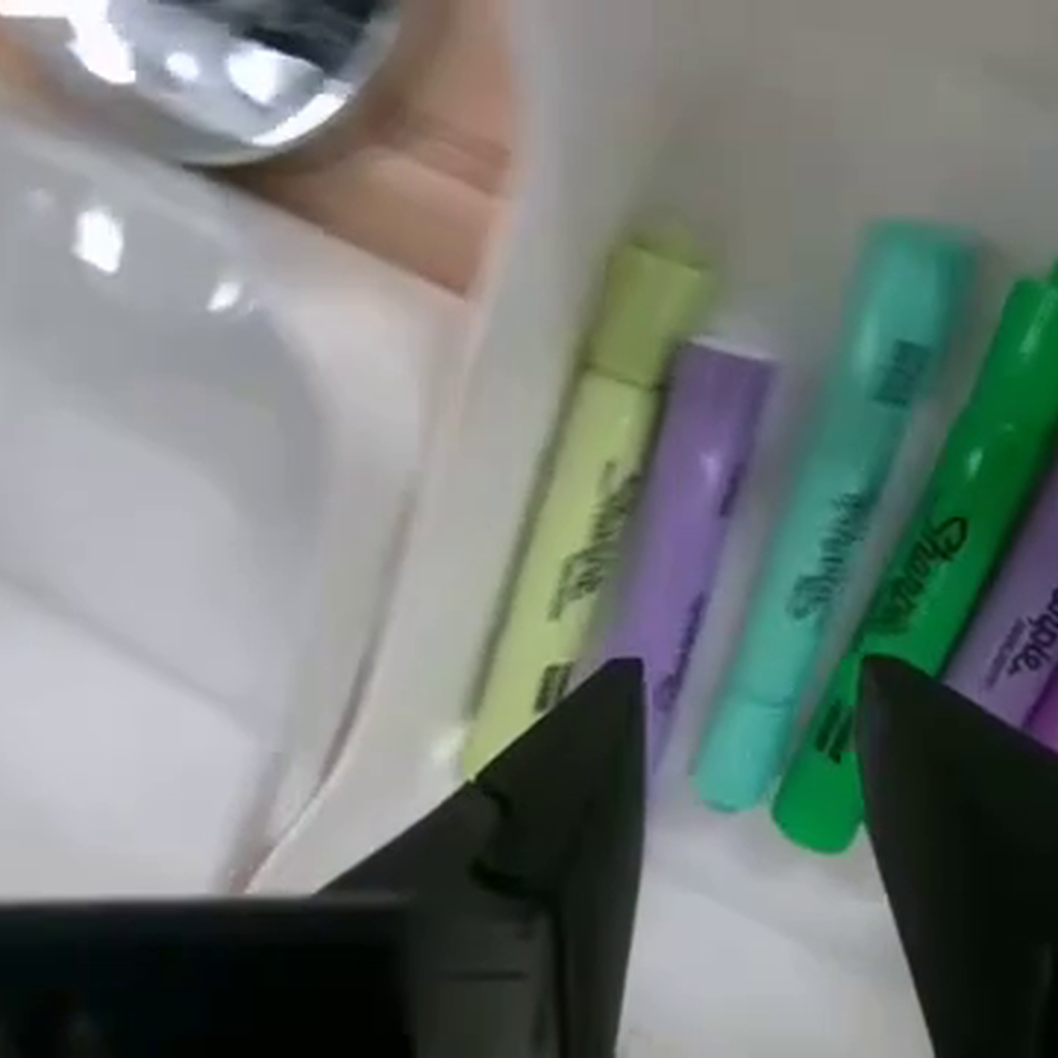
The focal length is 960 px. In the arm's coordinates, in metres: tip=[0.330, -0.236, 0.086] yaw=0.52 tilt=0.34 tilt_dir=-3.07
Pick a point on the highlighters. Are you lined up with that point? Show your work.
Highlighters: at (950, 524)
Where the gripper would land: (843, 555)
Offset right in the picture ≈ 0.019 m
Offset up in the picture ≈ 0.007 m
Picture right, in the arm's axes = (cos(yaw), sin(yaw)) = (cos(0.52), sin(0.52)) = (0.868, 0.497)
Picture up, in the arm's axes = (-sin(yaw), cos(yaw)) = (-0.497, 0.868)
Move = offset right · picture right + offset up · picture up = 0.019 · (0.868, 0.497) + 0.007 · (-0.497, 0.868) = (0.013, 0.016) m
Target = tip + move = (0.330, -0.236) + (0.013, 0.016) = (0.343, -0.220) m
Distance to move = √(0.013² + 0.016²) = 0.021 m
Lined up (within 0.02 m)? 0.021 ≥ 0.02, so no
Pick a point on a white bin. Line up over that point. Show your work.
White bin: at (36, 504)
Where the gripper would land: (843, 555)
Offset right in the picture ≈ -0.204 m
Offset up in the picture ≈ -0.003 m
Picture right, in the arm's axes = (cos(yaw), sin(yaw)) = (cos(0.52), sin(0.52)) = (0.868, 0.497)
Picture up, in the arm's axes = (-sin(yaw), cos(yaw)) = (-0.497, 0.868)
Move = offset right · picture right + offset up · picture up = -0.204 · (0.868, 0.497) + (-0.003) · (-0.497, 0.868) = (-0.176, -0.104) m
Target = tip + move = (0.330, -0.236) + (-0.176, -0.104) = (0.154, -0.340) m
Distance to move = √((-0.176)² + (-0.104)²) = 0.204 m
Lined up to begin with (within 0.02 m)? 0.204 ≥ 0.02, so no
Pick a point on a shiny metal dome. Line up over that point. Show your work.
Shiny metal dome: at (230, 60)
Where the gripper would land: (843, 555)
Offset right in the picture ≈ -0.120 m
Offset up in the picture ≈ 0.092 m
Picture right, in the arm's axes = (cos(yaw), sin(yaw)) = (cos(0.52), sin(0.52)) = (0.868, 0.497)
Picture up, in the arm's axes = (-sin(yaw), cos(yaw)) = (-0.497, 0.868)
Move = offset right · picture right + offset up · picture up = -0.120 · (0.868, 0.497) + 0.092 · (-0.497, 0.868) = (-0.150, 0.020) m
Target = tip + move = (0.330, -0.236) + (-0.150, 0.020) = (0.180, -0.216) m
Distance to move = √((-0.150)² + 0.020²) = 0.151 m
Lined up to begin with (within 0.02 m)? 0.151 ≥ 0.02, so no
